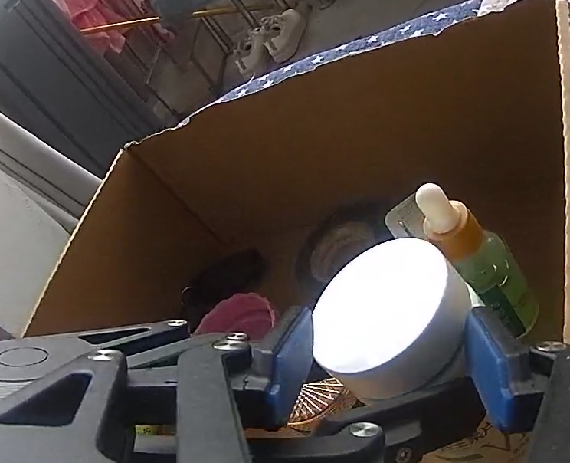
- What's the distance from my viewpoint to the spot at pixel (269,253)? No need to be exact. Write numbers in words.
- Forty-one centimetres
- in the picture how much farther away the spot at pixel (168,47) is than the spot at pixel (441,213)
No need to be exact. Write numbers in words.
- One hundred ninety-five centimetres
- I'd like to know the distance between the spot at pixel (269,253) and the spot at pixel (114,205). No need to be exact. Write numbers in words.
- Twelve centimetres
- Which is closer: the spot at pixel (114,205), the spot at pixel (513,14)?
- The spot at pixel (513,14)
